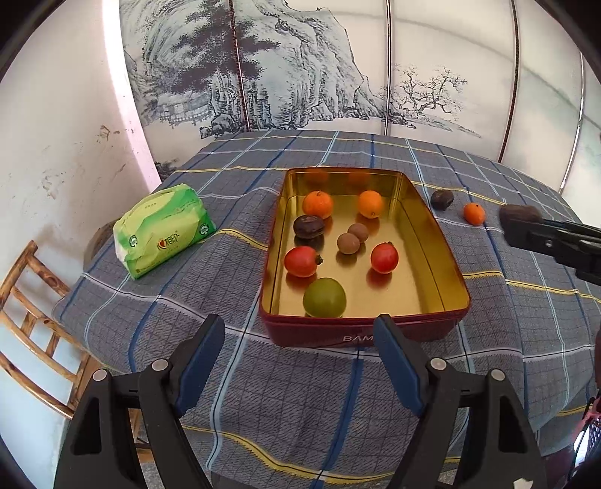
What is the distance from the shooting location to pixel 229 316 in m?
0.213

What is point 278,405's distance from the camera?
148 millimetres

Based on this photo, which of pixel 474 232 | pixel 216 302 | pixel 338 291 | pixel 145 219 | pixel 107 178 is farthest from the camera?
pixel 107 178

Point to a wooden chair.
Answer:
(34, 324)

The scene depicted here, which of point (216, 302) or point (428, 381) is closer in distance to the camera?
point (428, 381)

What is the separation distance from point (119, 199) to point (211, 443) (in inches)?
40.64

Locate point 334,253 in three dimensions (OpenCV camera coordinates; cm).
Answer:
(4.1, -0.3, 26.6)

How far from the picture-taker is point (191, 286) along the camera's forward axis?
0.213 metres

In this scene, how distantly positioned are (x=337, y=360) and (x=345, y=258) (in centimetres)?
12.0

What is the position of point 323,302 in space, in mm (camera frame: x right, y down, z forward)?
(20, 38, 186)

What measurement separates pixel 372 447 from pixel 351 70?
0.857m

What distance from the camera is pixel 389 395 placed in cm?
15.2

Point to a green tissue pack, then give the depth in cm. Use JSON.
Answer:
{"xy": [162, 231], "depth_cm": 24.5}

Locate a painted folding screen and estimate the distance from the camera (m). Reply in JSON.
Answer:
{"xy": [301, 68], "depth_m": 0.563}

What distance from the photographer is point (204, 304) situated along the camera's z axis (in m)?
0.211

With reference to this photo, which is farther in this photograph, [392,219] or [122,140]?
[122,140]

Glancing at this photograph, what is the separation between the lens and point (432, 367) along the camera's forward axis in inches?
2.61

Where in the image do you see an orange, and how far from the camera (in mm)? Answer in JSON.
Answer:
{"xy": [474, 213], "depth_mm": 278}

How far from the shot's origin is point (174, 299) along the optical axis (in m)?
0.200

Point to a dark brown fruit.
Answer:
(520, 214)

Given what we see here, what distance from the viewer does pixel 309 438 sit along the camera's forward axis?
0.433 ft

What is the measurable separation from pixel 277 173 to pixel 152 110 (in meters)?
0.747
